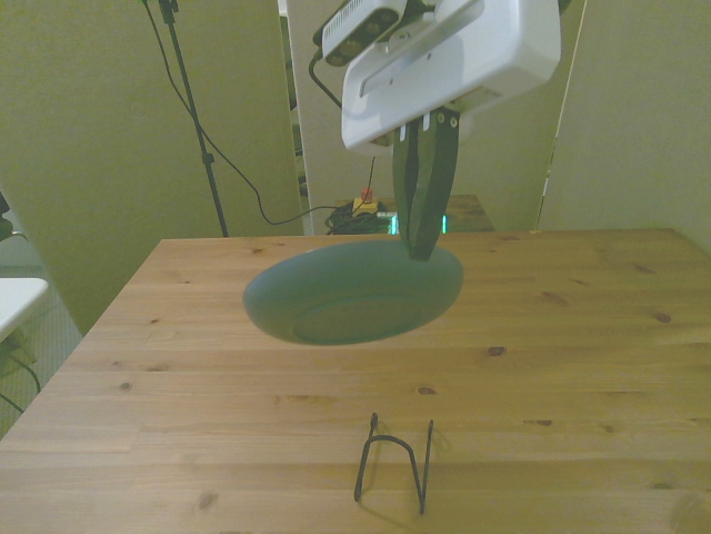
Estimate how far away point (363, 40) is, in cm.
34.8
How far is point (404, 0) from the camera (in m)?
0.297
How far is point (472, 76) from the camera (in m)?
0.254
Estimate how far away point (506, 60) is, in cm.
23.3
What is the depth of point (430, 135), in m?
0.294
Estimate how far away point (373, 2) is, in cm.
31.4
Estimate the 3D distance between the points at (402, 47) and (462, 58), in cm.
7.4
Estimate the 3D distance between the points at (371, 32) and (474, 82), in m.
0.125
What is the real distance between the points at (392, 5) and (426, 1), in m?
0.025
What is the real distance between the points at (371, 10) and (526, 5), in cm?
13.2
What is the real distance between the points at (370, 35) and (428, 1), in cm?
6.1
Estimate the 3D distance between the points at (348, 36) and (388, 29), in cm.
4.9
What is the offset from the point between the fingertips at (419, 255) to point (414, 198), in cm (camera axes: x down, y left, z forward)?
-4.0, 0.4, -0.9
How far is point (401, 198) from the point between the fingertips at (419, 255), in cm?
4.4
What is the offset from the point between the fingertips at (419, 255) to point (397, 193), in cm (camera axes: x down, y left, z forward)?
-4.7, 1.5, 1.0
